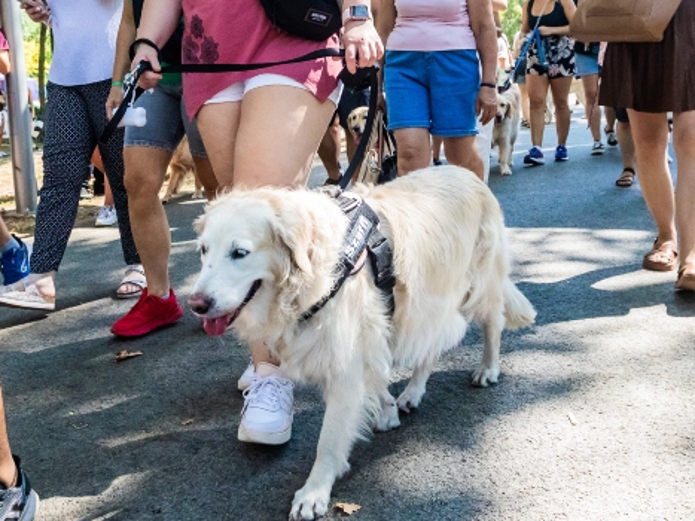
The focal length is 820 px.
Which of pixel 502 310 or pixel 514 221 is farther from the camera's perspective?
pixel 514 221

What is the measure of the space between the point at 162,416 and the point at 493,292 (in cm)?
125

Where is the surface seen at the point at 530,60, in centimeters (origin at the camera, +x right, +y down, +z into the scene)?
(204, -228, 911)

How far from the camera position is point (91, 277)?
15.6ft

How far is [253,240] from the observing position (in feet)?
7.33

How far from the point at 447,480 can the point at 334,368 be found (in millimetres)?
440

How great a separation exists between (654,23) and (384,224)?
187 centimetres

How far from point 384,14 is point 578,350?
7.07 feet

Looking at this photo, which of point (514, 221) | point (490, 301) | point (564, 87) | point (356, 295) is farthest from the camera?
point (564, 87)

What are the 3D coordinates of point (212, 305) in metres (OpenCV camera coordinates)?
(-0.37, 0.11, 2.21)

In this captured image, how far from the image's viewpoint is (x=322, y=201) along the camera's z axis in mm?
2307

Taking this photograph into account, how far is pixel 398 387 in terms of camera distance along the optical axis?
3231 millimetres

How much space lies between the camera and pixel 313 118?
8.30 ft

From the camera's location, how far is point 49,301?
4172 millimetres

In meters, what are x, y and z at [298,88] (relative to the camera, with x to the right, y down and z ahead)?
(-0.16, -0.54, 2.47)

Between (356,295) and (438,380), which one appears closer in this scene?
(356,295)

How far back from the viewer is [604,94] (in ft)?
13.1

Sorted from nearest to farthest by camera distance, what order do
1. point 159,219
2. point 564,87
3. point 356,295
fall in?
point 356,295 → point 159,219 → point 564,87

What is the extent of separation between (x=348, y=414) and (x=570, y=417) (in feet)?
2.63

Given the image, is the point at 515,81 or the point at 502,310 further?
the point at 515,81

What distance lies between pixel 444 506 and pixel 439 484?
0.39 ft

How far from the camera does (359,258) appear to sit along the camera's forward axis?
2.36 meters

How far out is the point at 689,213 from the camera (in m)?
3.83
